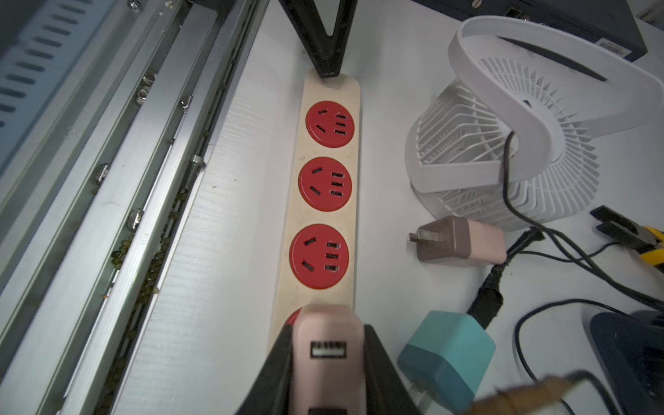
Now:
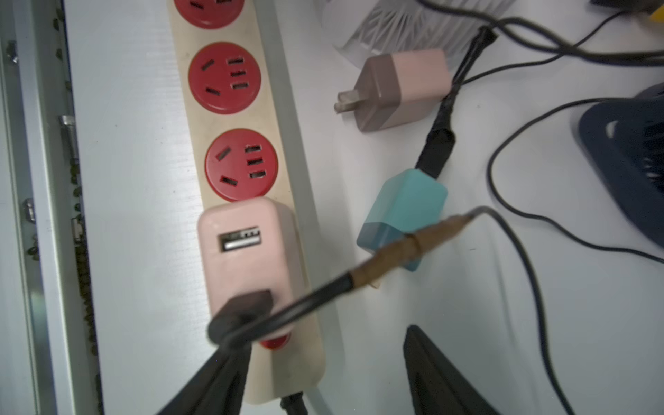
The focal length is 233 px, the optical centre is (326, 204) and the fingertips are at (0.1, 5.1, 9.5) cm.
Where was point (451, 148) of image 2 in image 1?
[498, 308]
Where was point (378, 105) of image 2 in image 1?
[450, 253]
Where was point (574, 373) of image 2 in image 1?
out of view
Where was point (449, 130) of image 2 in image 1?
[498, 292]
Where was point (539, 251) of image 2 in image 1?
out of view
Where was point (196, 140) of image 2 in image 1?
[290, 223]
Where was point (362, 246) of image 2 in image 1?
[404, 367]
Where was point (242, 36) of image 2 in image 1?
[346, 159]
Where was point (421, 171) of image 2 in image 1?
[474, 319]
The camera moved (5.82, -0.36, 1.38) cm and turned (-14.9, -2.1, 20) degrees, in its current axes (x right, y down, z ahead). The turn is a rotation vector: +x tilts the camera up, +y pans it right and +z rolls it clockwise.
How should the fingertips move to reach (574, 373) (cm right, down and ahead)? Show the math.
In image 1: out of view, so can't triangulate
Depth ≈ 16.4 cm
Right of the camera ≈ 17.5 cm
Down from the camera ≈ 11.1 cm
From the fingertips = (right, down, depth) - fingertips = (17.5, 11.1, 16.4) - (0.1, 5.1, 9.5) = (17.4, 6.0, 6.9) cm
Is that point where the fingertips would close? no
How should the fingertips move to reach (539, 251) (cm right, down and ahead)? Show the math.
In image 1: out of view, so can't triangulate
Depth ≈ 16.7 cm
Right of the camera ≈ 15.3 cm
Down from the camera ≈ 3.2 cm
From the fingertips = (right, down, depth) - fingertips = (15.3, 3.2, 16.7) - (0.1, 5.1, 9.5) = (15.2, -1.9, 7.2) cm
Is that point where the fingertips would close? no
